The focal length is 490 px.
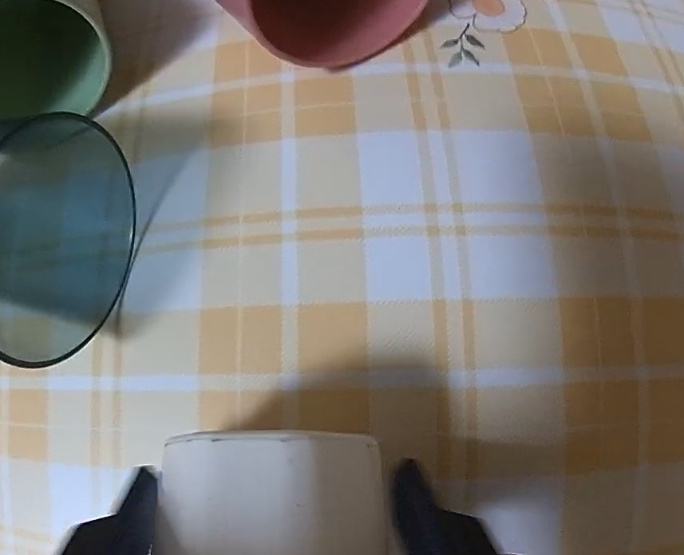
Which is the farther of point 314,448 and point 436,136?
point 436,136

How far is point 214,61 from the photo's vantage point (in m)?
0.17

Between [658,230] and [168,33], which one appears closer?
[658,230]

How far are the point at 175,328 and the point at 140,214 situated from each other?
42mm

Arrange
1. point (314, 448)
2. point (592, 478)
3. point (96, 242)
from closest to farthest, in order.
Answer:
point (314, 448) < point (592, 478) < point (96, 242)

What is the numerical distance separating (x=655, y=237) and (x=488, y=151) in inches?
2.37

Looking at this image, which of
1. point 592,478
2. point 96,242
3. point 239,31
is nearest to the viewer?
point 592,478

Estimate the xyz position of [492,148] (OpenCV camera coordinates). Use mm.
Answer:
(48, -41, 147)

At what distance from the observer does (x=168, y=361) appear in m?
0.14

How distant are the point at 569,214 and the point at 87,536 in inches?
5.92

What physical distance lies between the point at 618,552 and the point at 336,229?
127mm

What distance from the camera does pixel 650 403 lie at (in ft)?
0.40

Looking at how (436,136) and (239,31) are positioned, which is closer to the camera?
(436,136)

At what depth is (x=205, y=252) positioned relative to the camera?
146 millimetres

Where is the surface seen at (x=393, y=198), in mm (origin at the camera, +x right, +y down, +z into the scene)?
(15, -24, 145)

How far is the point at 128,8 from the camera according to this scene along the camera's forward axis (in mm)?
185

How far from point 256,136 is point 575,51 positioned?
0.398 ft

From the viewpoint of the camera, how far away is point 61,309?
5.34 inches

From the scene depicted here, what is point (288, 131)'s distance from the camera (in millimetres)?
155

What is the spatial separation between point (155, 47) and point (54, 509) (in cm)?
17.7

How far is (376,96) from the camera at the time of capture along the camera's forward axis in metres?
0.16

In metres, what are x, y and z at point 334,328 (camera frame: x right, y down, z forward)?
(-0.002, 0.014, 0.136)

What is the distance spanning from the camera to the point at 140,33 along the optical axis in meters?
0.18
